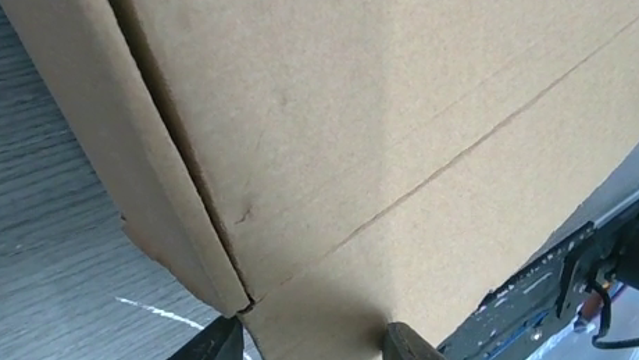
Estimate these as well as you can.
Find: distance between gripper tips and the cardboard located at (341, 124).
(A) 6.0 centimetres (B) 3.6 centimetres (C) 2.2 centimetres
(A) 6.0 centimetres

